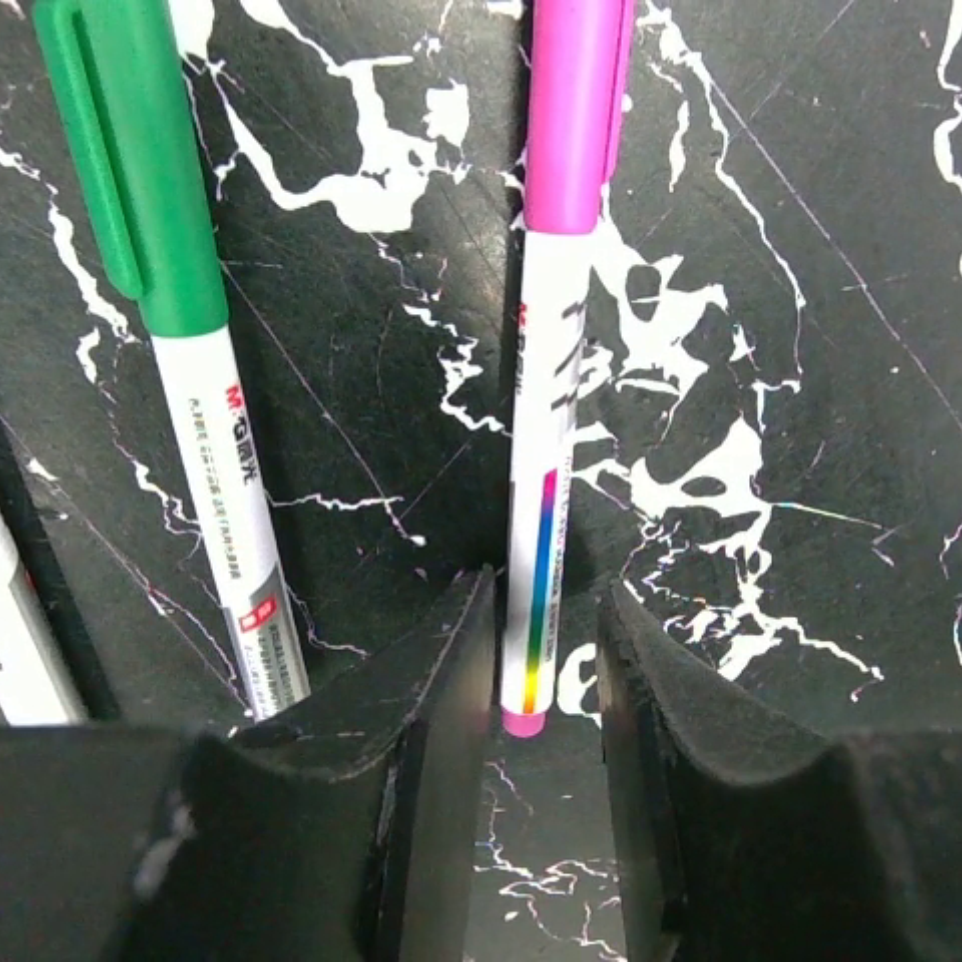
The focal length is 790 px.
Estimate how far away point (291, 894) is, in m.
0.050
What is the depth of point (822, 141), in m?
0.126
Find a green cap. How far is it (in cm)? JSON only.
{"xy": [113, 61], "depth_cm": 8.6}
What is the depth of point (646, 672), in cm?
9.2
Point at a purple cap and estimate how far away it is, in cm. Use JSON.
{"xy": [580, 51], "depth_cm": 9.9}
